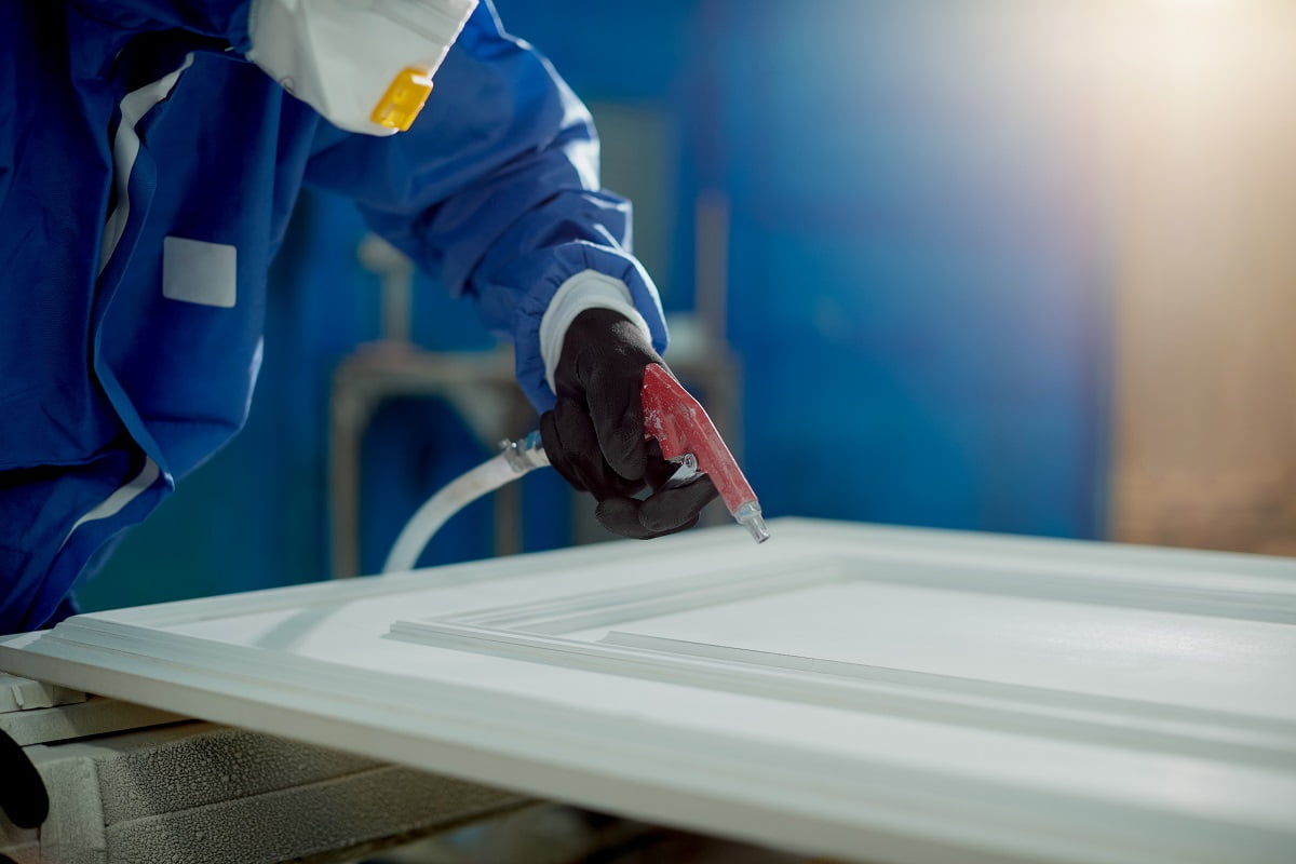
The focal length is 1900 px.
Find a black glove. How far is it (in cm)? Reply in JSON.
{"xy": [613, 430], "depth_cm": 126.3}
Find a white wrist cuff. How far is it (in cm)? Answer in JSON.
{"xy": [577, 304], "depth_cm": 134.2}
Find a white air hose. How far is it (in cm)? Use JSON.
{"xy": [462, 498], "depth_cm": 141.3}
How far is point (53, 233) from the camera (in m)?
1.233
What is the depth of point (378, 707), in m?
0.966
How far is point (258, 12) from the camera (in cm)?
110.1
